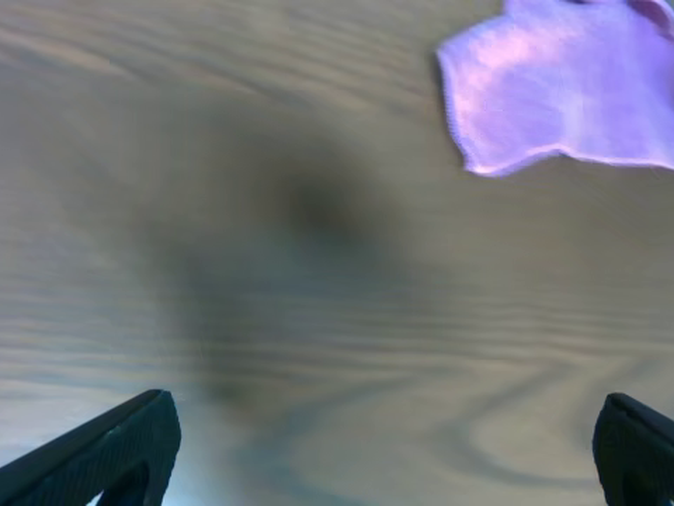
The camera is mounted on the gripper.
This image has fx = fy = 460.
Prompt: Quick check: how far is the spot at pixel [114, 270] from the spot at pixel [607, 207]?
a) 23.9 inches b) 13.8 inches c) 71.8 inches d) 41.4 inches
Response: b) 13.8 inches

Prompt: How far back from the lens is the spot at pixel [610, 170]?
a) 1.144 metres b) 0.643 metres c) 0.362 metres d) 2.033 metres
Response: c) 0.362 metres

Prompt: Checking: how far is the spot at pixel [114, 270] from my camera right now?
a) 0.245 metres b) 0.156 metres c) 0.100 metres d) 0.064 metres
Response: a) 0.245 metres

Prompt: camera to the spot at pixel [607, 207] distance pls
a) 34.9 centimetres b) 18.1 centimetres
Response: a) 34.9 centimetres

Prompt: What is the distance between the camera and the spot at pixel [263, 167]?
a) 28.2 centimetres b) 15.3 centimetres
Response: a) 28.2 centimetres

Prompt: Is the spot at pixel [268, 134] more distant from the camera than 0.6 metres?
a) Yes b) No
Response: b) No

